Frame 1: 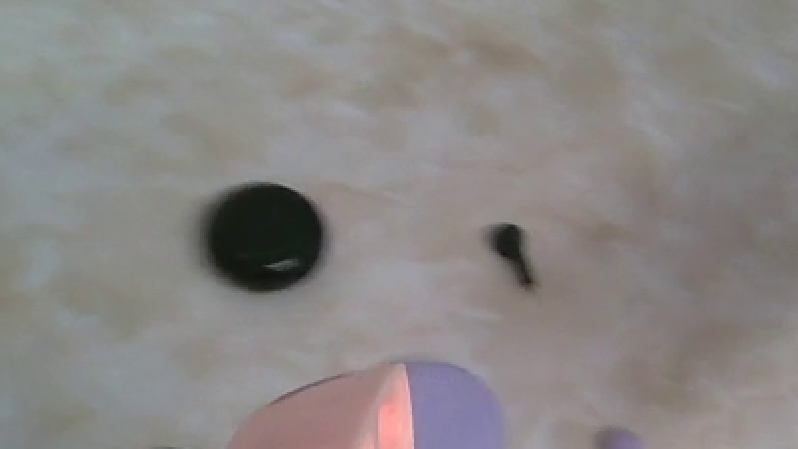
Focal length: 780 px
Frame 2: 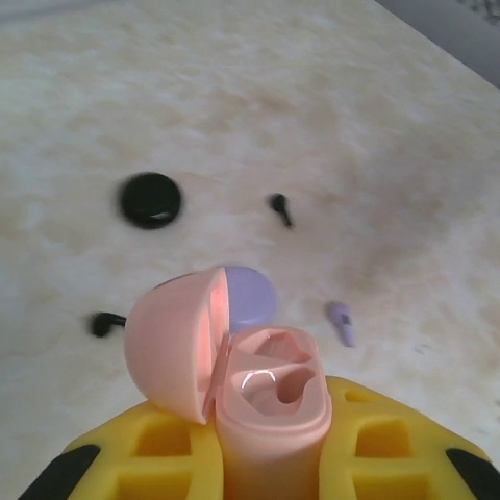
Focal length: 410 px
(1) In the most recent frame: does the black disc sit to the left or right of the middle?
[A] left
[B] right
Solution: [A] left
